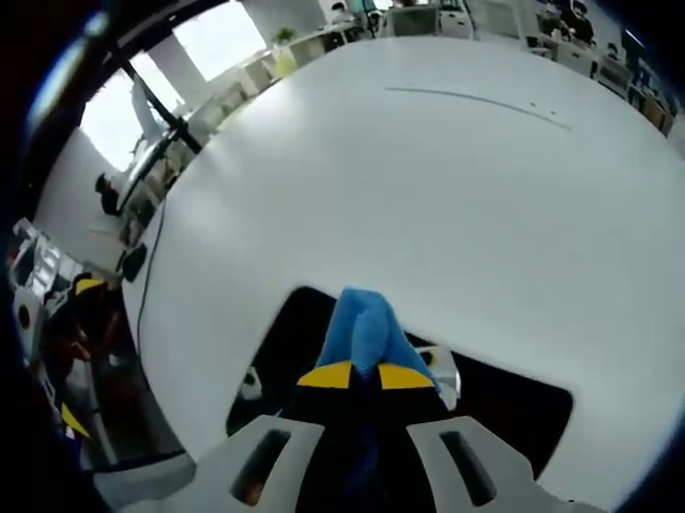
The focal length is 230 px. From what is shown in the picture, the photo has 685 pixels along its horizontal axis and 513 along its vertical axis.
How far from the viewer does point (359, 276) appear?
0.163 meters

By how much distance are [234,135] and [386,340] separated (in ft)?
1.666

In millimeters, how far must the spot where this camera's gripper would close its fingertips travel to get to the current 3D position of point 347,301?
35

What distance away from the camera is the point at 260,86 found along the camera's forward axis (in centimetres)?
311.9

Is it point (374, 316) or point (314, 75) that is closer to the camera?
point (374, 316)

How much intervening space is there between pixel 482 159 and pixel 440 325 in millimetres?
161

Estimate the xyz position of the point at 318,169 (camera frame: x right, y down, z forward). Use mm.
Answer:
(-39, -101, 231)

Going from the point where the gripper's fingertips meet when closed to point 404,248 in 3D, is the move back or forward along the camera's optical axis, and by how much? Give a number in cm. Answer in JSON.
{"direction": "forward", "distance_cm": 3.4}

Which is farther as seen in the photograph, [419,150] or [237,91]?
[237,91]

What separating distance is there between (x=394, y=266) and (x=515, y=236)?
98mm

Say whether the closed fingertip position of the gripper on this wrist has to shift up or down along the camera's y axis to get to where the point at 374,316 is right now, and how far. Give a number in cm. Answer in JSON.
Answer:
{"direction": "up", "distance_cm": 2.5}

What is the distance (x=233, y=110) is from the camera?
10.713ft

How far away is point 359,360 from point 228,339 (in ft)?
0.446

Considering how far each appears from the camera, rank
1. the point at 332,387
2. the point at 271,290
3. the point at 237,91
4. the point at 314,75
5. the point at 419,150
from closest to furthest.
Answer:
1. the point at 332,387
2. the point at 271,290
3. the point at 419,150
4. the point at 314,75
5. the point at 237,91

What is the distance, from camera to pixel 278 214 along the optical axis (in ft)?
0.714

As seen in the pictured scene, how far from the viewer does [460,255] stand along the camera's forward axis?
0.482 feet

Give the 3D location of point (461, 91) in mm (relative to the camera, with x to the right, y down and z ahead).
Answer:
(162, -258, 240)

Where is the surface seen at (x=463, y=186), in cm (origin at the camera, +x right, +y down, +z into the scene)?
(9.3, -6.4, 17.0)

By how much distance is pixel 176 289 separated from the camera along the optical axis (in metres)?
0.231

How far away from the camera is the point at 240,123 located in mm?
423

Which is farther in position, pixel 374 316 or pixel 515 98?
pixel 515 98

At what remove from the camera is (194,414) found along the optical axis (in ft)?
0.488

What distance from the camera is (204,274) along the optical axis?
22.0cm

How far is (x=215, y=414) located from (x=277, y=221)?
0.661 feet

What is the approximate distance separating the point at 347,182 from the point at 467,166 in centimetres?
11.6

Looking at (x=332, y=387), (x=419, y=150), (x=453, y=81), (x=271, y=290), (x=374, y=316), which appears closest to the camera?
(x=332, y=387)

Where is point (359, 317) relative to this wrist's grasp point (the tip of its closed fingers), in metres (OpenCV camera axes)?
(-0.009, -0.024, -0.004)
